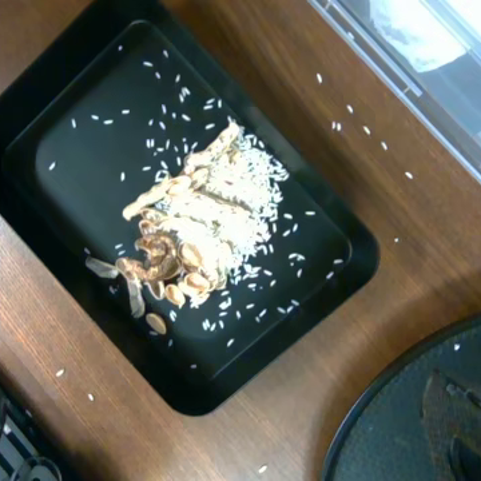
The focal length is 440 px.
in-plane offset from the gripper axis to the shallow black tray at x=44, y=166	left: 13.7 centimeters, then down: 2.7 centimeters
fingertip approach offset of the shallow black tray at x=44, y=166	26.8 centimeters
